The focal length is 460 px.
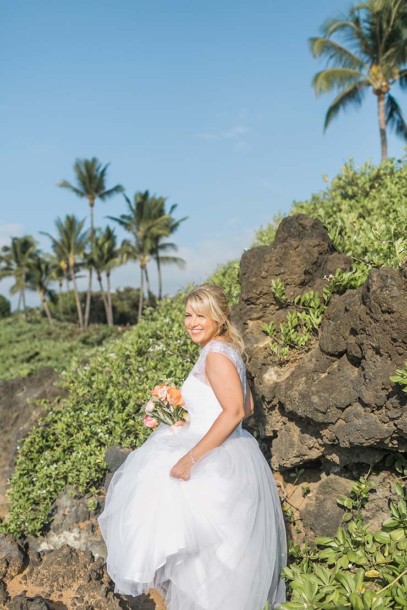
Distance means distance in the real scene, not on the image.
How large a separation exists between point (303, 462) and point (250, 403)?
3.14 feet

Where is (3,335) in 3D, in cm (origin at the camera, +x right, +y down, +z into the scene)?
(-1026, 156, 2370)

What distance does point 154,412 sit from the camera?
3.45m

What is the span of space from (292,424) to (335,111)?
938 inches

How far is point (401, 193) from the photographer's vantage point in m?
6.59

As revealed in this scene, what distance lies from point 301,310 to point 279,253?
0.63 metres

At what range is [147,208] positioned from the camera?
37.9 m

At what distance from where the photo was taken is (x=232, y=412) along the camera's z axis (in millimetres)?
2930

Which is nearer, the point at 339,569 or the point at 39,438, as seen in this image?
the point at 339,569

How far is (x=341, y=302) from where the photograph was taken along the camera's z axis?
4.04 metres

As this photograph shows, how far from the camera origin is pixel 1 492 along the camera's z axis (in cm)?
611

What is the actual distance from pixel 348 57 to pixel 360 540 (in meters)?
24.5

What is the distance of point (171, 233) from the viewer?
3972 centimetres

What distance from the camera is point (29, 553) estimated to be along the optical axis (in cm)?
450

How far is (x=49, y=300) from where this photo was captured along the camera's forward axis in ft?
160

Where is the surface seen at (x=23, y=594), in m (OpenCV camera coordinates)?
(-1.46, 2.35, 3.76)

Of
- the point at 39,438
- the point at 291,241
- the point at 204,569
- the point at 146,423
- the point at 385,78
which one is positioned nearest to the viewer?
the point at 204,569

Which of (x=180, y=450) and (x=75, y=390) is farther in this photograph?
(x=75, y=390)

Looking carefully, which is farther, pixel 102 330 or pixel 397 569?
pixel 102 330

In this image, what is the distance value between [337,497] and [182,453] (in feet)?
5.52

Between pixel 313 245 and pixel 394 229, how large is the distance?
2.96 ft

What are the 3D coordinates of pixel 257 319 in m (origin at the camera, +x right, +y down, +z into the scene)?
(0.56, 0.15, 4.85)

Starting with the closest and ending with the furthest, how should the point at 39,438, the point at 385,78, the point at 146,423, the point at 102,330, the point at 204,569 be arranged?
the point at 204,569 → the point at 146,423 → the point at 39,438 → the point at 385,78 → the point at 102,330
